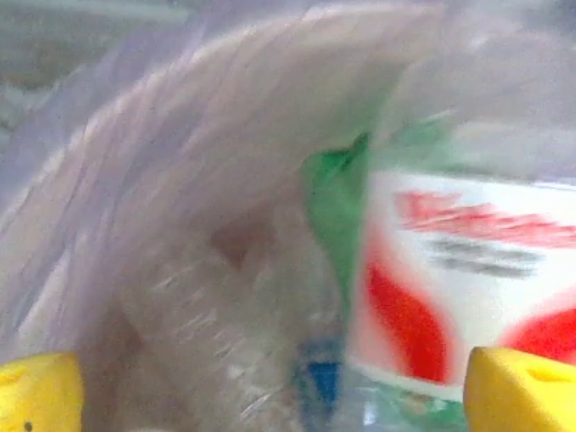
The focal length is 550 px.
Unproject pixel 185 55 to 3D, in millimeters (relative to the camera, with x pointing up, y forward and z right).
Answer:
(41, 136, -26)

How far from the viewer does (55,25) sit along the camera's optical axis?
0.45 metres

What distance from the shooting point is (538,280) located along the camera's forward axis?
124 millimetres

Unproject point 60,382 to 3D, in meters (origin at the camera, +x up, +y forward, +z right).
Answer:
(-0.026, 0.086, -0.036)

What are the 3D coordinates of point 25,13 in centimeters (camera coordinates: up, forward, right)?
(17.4, 44.7, -22.5)

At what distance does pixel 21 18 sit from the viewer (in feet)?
1.46

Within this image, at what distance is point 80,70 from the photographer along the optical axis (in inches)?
17.49

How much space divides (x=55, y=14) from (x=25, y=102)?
88 millimetres

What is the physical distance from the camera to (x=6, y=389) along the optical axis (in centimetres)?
7.5

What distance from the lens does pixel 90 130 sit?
0.13 meters

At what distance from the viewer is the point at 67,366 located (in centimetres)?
8.9

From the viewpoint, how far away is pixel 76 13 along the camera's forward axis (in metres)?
0.46

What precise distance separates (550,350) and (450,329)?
0.02 metres

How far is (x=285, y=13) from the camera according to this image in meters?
0.15
